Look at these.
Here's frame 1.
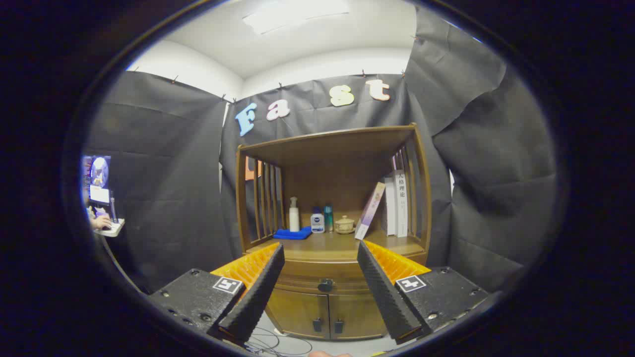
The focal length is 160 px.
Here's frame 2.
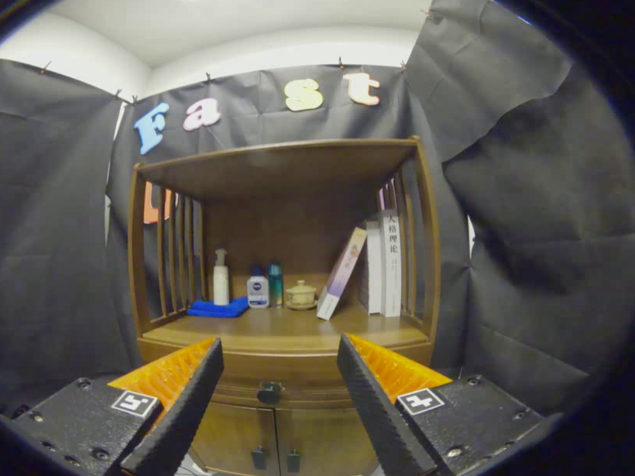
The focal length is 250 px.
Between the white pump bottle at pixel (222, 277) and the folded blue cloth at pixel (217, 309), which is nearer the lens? the folded blue cloth
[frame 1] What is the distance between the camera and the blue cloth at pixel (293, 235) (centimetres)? 59.4 centimeters
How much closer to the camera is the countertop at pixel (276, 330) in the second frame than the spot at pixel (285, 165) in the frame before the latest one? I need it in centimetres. 28.4 centimeters
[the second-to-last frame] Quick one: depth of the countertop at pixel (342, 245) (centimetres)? 48.4 centimeters
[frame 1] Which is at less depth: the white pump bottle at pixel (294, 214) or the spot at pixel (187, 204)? the white pump bottle at pixel (294, 214)
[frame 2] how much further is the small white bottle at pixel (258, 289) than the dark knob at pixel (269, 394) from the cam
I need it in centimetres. 35.2 centimeters
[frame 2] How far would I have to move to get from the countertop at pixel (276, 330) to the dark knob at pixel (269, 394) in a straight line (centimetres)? 17.1 centimeters
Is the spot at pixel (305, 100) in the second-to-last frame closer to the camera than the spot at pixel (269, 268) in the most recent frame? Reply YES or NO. NO
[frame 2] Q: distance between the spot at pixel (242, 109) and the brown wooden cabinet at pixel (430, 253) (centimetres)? 131.0 centimeters
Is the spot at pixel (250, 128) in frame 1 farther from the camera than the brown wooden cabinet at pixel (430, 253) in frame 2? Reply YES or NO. YES
